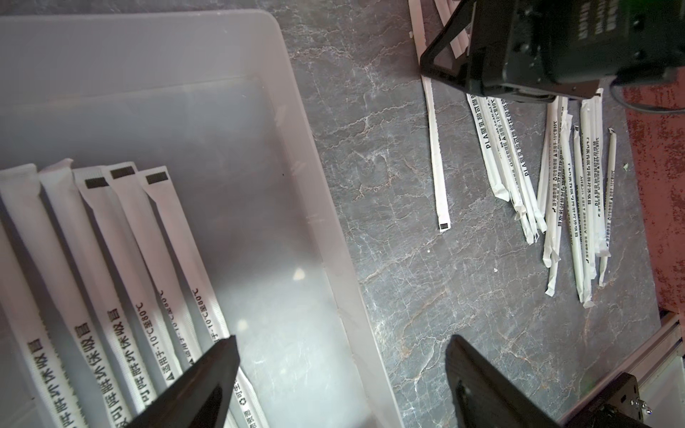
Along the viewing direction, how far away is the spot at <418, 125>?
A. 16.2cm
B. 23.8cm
B. 23.8cm
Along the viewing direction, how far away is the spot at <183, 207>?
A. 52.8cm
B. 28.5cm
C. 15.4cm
C. 15.4cm
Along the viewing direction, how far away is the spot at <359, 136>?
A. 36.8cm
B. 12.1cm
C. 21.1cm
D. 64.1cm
C. 21.1cm
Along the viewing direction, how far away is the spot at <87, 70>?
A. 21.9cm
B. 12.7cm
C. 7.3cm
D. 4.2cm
B. 12.7cm
